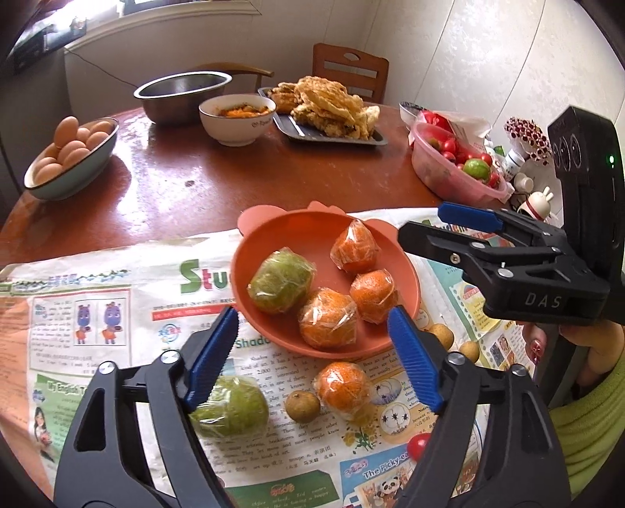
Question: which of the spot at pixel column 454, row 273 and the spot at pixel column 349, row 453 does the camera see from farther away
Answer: the spot at pixel column 454, row 273

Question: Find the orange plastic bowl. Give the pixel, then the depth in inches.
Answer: column 324, row 231, 9 in

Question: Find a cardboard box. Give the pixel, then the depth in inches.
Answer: cardboard box not visible

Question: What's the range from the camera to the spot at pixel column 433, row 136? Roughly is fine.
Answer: 16 in

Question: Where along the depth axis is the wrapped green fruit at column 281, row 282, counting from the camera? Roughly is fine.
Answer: 6 in

